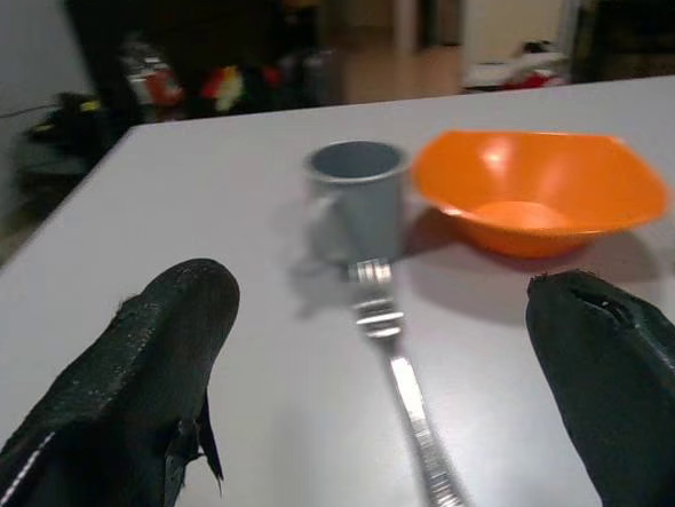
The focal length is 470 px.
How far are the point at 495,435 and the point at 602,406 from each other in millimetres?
184

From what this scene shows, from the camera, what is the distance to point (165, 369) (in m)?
0.069

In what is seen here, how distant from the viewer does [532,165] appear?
16.50 inches

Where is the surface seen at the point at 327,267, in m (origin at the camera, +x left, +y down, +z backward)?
(0.008, 0.011, -0.369)

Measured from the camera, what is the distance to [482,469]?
8.95 inches

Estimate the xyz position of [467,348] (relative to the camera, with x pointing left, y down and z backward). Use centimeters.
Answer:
(-8.1, 5.9, -29.0)

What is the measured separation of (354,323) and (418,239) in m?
0.105

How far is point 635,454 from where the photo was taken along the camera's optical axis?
0.068 meters

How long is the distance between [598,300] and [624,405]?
1.7cm

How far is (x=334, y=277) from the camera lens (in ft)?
1.174

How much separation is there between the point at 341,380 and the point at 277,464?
0.061 metres

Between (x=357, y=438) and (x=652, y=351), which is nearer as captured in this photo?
(x=652, y=351)

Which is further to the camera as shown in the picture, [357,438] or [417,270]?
[417,270]

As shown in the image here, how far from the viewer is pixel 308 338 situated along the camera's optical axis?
311 millimetres

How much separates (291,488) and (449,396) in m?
0.098

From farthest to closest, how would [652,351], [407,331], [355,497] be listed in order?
[407,331], [355,497], [652,351]

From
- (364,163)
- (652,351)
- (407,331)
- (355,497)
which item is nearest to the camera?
(652,351)

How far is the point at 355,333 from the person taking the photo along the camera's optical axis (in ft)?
1.020

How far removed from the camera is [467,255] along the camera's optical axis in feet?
1.193

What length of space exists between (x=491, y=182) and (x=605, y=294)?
1.209 feet

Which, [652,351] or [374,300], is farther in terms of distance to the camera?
[374,300]

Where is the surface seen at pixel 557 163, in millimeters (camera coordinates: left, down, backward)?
(-197, -81, -410)

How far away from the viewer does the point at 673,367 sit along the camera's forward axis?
63 millimetres
